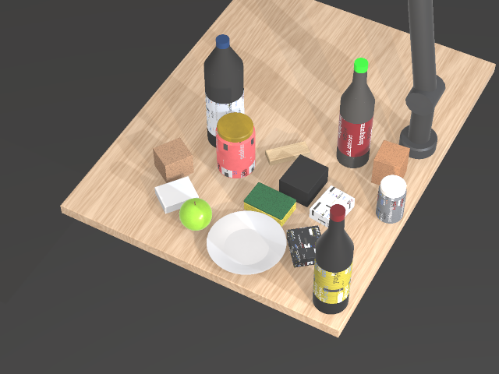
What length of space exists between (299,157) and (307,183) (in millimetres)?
78

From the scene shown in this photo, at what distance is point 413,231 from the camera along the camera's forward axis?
143.72 inches

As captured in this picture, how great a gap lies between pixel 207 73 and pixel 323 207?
38.9 cm

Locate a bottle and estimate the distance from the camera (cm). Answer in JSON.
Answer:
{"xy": [355, 119], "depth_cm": 251.3}

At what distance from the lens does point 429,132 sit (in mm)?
2618

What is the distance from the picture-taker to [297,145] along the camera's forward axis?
2.662 m

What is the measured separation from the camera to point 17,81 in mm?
4097

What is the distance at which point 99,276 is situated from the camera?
3.548 m

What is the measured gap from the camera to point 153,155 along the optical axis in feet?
8.589

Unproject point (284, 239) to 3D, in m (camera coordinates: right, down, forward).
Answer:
(0.075, 0.114, 2.484)

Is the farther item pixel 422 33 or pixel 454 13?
pixel 454 13

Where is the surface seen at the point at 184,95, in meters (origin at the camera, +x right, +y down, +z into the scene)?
(-0.159, -0.224, 2.794)

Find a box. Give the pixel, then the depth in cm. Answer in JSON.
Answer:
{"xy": [390, 161], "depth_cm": 254.4}

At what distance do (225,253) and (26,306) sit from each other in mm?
1197

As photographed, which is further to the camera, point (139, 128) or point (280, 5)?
point (280, 5)

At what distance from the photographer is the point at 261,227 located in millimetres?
2520

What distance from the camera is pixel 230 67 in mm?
2493

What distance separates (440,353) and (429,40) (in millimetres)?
1252

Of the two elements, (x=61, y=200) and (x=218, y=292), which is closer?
(x=218, y=292)
